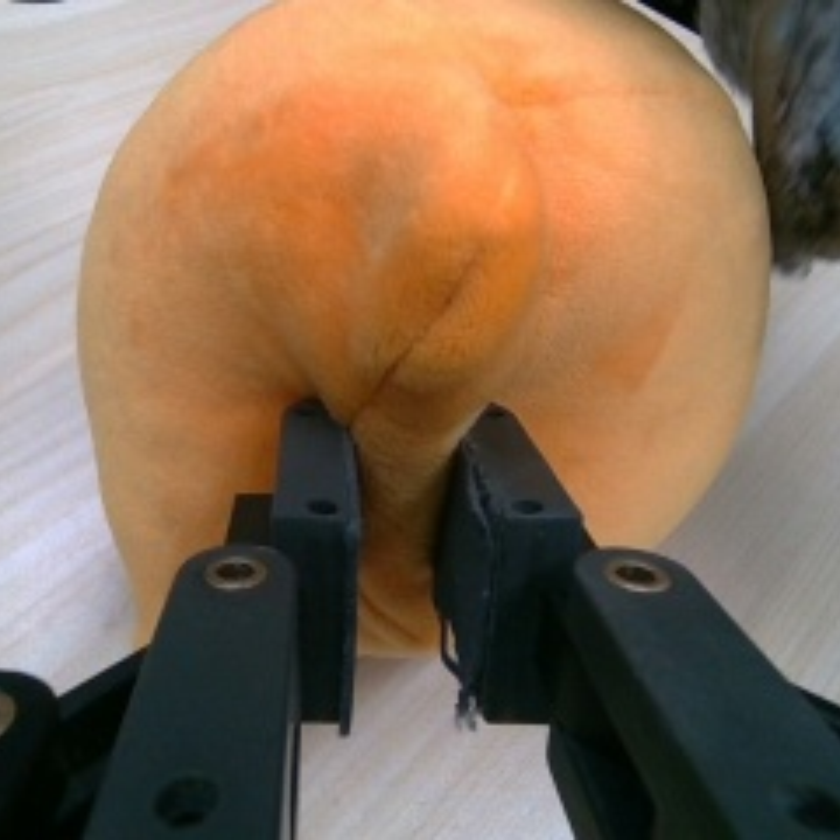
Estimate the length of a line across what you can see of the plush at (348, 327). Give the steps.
Real size ≈ 9.8 cm
Edge pixels: (82, 327), (761, 327)
Apparent size = 761 - 82 = 679 px
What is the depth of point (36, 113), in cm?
26.5
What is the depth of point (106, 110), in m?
0.273
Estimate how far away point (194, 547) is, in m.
0.112
